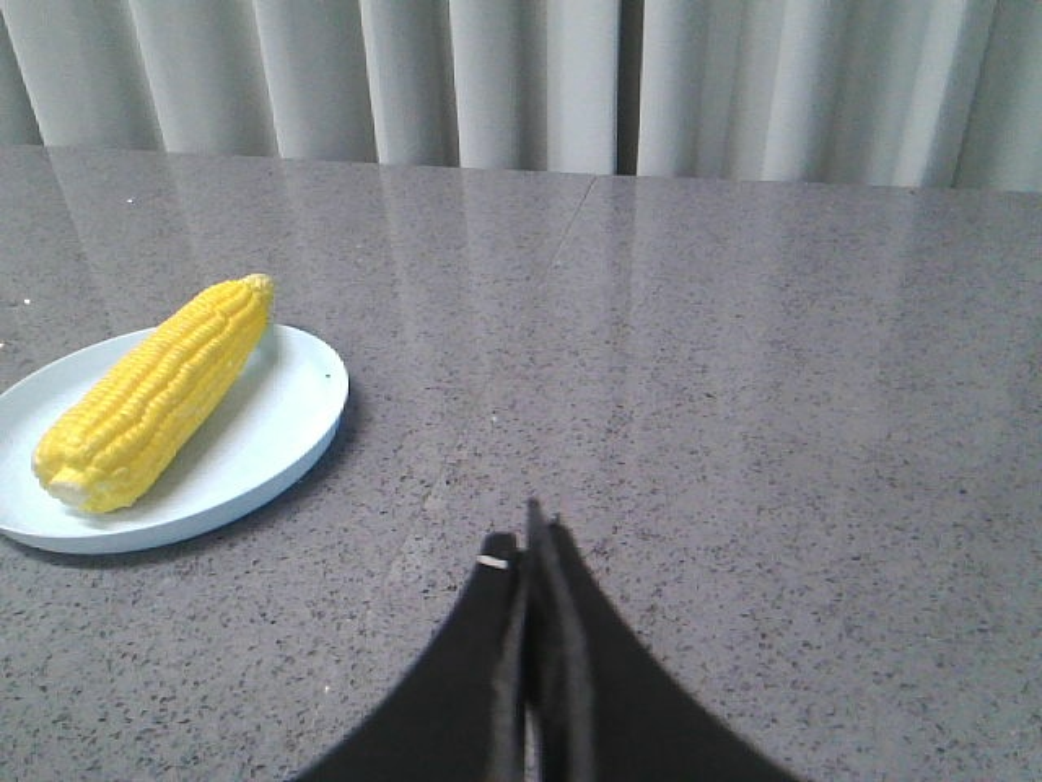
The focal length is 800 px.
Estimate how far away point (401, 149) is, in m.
0.806
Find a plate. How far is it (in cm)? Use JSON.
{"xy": [269, 430], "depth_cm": 41.6}
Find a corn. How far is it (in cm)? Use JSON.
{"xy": [118, 439], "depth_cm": 35.1}
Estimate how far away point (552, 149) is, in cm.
78.0
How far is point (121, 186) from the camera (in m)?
0.766
